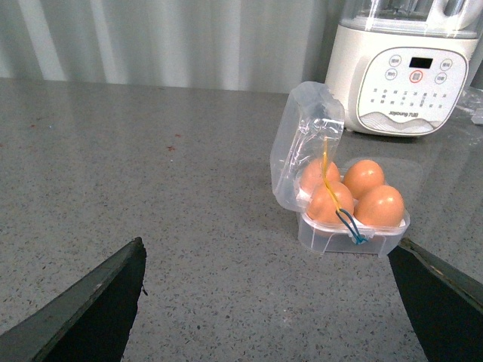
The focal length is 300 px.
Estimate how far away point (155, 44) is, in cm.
68.5
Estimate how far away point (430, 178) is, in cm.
41.8
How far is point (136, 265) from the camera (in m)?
0.092
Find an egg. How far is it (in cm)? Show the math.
Location: (379, 207)
Endpoints: (357, 204), (404, 206)
Size in pixels = sqrt((404 - 357)^2 + (206 - 204)^2) = 47 px
Actual size: about 3.9 cm
Depth = focal length * actual size / size in pixels = 300 * 3.9 / 47 = 24.9 cm
